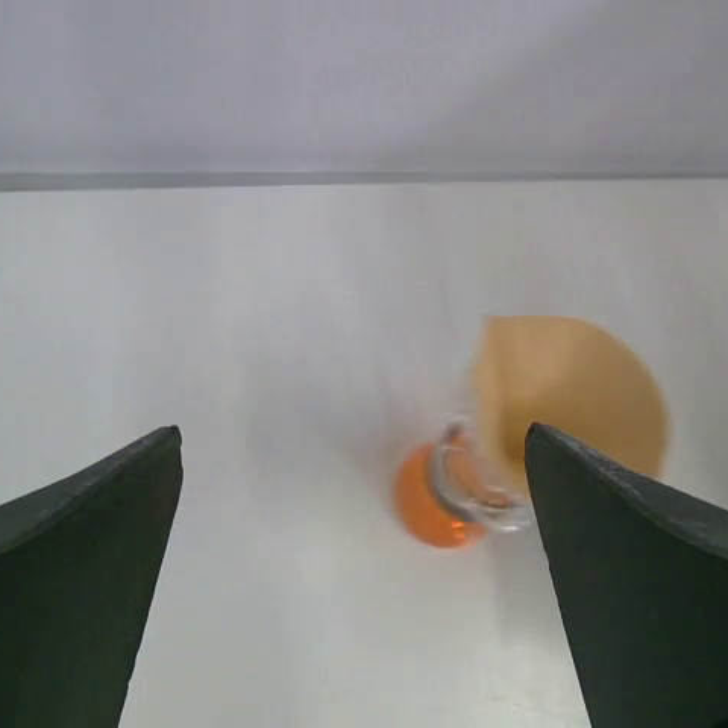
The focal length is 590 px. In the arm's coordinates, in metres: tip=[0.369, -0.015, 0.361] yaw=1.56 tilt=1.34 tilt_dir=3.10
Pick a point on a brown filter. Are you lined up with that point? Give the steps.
Brown filter: pixel (552, 370)
Spot straight below the gripper: (298, 590)
Gap right in the picture ≈ 0.132 m
Gap up in the picture ≈ 0.098 m
Picture right, in the arm's axes = (cos(yaw), sin(yaw)) = (cos(1.56), sin(1.56)) = (0.011, 1.000)
Picture up, in the arm's axes = (-sin(yaw), cos(yaw)) = (-1.000, 0.011)
Move = gap right * picture right + gap up * picture up = 0.132 * (0.011, 1.000) + 0.098 * (-1.000, 0.011) = (-0.097, 0.133) m
Target = tip + move = (0.369, -0.015) + (-0.097, 0.133) = (0.272, 0.118) m
Distance to move = sqrt((-0.097)^2 + 0.133^2) = 0.165 m
Lined up (within 0.02 m)? 0.165 >= 0.02, so no
